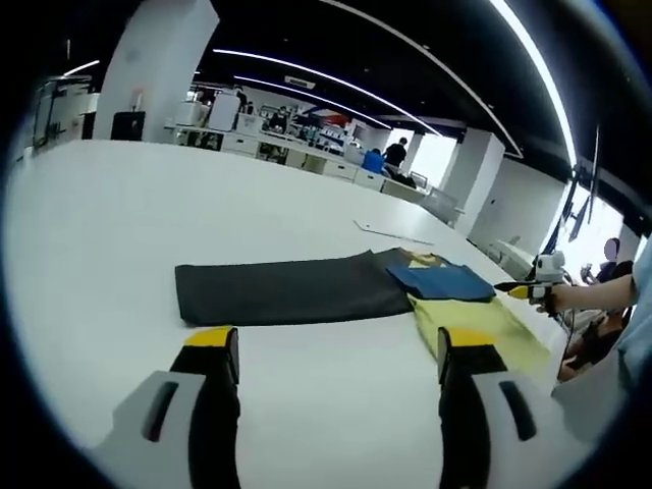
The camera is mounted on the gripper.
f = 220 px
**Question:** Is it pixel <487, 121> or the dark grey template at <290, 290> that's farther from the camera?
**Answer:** pixel <487, 121>

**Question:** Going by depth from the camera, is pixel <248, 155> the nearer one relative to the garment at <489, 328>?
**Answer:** nope

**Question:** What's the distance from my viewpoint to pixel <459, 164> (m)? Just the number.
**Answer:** 3.956

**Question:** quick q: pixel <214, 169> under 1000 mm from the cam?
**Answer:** yep

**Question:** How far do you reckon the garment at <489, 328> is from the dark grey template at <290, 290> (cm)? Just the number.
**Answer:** 36.3

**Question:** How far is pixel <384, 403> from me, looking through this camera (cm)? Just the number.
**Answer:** 14.9

